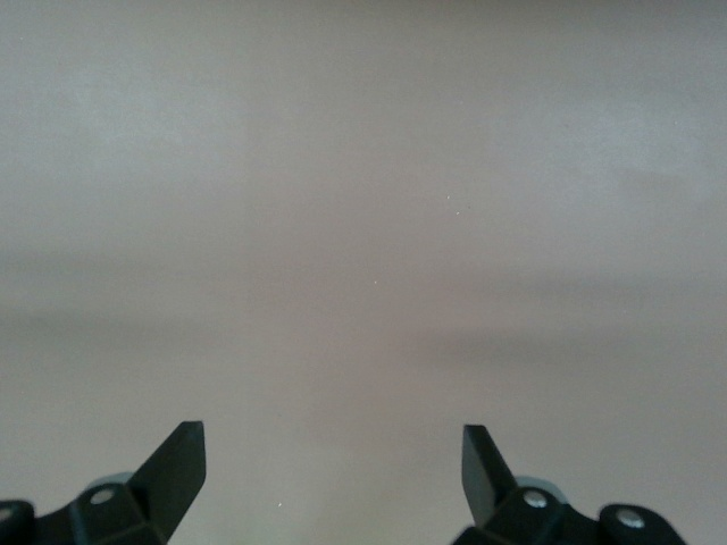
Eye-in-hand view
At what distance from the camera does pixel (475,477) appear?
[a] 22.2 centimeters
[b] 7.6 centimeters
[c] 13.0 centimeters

c

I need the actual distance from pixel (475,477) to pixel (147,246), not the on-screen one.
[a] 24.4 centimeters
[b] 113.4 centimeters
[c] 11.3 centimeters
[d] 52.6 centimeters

d

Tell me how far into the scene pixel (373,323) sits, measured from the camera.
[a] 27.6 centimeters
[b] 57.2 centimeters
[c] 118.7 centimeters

b

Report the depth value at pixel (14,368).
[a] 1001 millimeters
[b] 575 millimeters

b

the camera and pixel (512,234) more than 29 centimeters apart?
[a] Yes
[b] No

a

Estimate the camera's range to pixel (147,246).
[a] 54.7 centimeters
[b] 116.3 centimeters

a

